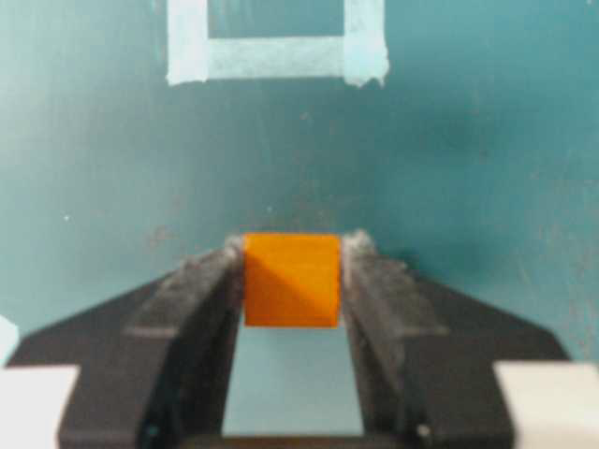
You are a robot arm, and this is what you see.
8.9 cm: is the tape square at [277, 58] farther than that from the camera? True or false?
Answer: true
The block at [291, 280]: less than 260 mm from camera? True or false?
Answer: true
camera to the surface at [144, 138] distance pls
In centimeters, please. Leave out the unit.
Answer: 18.5
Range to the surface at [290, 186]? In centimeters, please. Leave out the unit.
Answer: 18.5
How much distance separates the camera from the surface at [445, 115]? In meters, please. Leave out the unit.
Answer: 0.185
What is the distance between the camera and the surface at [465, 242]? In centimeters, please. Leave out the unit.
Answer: 18.5
